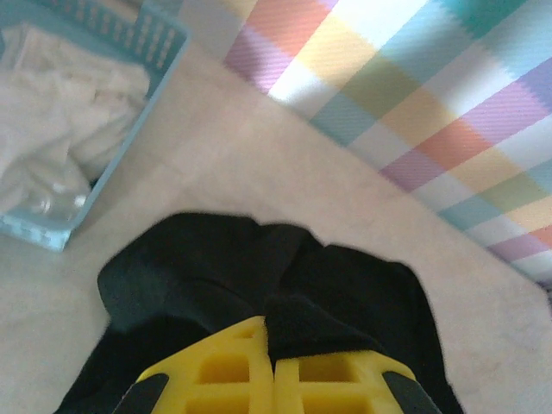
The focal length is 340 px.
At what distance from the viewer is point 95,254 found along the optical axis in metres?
0.327

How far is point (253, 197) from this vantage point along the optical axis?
0.460m

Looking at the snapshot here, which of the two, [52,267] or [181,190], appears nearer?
[52,267]

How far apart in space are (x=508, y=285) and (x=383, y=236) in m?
0.384

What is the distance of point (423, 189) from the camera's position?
0.669 meters

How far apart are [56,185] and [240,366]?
0.262m

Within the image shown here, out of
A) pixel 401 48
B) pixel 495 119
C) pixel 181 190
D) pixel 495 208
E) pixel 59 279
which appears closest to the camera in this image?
pixel 59 279

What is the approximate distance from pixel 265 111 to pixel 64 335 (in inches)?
15.98

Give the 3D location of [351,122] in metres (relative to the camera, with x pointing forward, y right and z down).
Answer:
(0.580, 0.138, -0.146)

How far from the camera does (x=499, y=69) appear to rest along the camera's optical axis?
0.460 meters

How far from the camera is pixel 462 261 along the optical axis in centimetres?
67.3

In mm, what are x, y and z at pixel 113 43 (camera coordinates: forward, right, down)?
(424, -199, -208)

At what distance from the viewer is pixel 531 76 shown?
1.505 feet

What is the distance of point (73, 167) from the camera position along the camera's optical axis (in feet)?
0.910

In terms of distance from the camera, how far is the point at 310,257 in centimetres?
41.2

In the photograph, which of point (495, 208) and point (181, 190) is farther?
point (495, 208)

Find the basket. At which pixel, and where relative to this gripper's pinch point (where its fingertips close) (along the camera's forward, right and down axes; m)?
(129, 138), offset (0.213, -0.129, -0.098)

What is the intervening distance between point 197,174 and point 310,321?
37.1 centimetres
